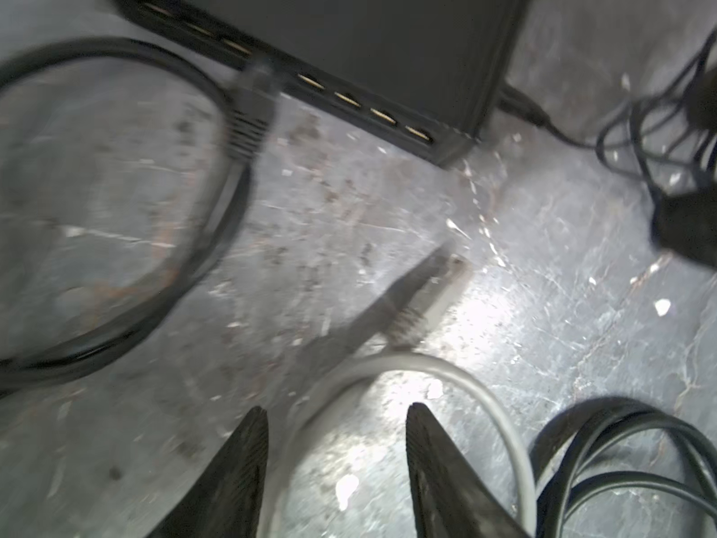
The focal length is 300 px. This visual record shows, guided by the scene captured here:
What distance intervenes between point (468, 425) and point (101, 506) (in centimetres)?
14.6

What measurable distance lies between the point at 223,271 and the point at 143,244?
0.104 ft

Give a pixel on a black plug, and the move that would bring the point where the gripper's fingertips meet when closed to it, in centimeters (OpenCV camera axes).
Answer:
(254,93), offset (-2.8, -10.2, 0.2)

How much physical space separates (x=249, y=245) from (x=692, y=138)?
20.7 cm

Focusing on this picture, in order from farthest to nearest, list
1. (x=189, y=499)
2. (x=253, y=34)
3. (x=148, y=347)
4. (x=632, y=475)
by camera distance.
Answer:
(x=632, y=475) → (x=148, y=347) → (x=253, y=34) → (x=189, y=499)

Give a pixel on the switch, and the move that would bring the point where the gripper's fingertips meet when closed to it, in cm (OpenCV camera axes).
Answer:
(373,46), offset (1.3, -11.5, 0.1)

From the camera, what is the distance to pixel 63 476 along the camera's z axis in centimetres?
10.7

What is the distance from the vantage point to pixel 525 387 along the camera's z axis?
13.8cm

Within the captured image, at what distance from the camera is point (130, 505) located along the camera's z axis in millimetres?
112

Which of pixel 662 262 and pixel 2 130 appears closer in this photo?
pixel 2 130

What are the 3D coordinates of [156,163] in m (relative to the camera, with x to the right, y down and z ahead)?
(-0.079, -0.038, 0.110)

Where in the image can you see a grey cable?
(397, 362)

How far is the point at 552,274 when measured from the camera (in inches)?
5.49

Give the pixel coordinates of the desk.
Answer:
(560,279)

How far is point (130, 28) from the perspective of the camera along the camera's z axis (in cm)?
10.6

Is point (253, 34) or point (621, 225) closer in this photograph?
point (253, 34)

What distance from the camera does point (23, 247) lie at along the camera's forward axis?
103 mm

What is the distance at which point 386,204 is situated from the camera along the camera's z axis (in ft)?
0.412

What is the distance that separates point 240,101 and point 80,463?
0.451 feet

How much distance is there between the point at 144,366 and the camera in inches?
4.38

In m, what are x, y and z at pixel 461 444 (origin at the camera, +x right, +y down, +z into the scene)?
(0.043, 0.069, 0.134)
